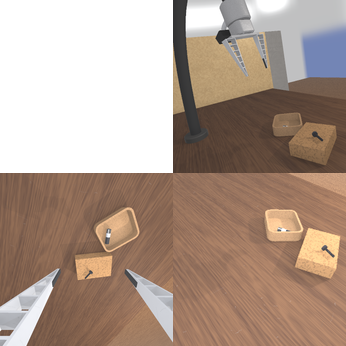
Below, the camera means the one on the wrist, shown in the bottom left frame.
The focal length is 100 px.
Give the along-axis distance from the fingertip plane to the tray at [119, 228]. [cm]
23.6 cm
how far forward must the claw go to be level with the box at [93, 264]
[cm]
20.9 cm
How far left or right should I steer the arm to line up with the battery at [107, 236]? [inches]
2.5 in right
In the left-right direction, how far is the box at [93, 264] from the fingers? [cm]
1.8 cm right
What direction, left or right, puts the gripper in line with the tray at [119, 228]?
right
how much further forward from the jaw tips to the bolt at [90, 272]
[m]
0.198 m
